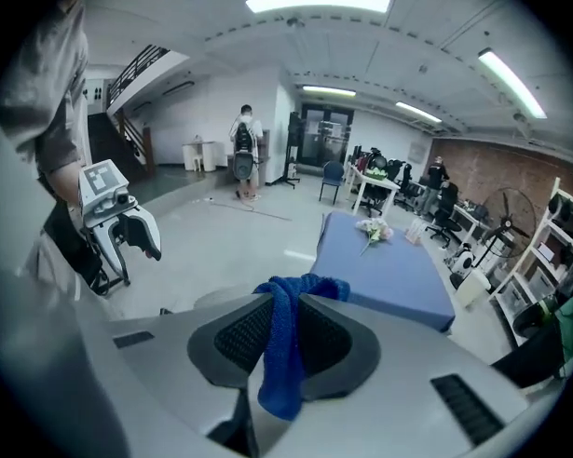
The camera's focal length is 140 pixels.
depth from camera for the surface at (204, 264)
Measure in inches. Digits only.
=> 48.9
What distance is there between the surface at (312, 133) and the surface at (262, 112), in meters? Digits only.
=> 2.385
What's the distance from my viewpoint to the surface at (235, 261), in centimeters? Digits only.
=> 134.4
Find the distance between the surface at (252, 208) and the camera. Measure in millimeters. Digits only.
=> 2292
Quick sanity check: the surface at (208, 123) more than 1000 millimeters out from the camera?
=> yep
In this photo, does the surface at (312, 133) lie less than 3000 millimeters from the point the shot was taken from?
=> nope
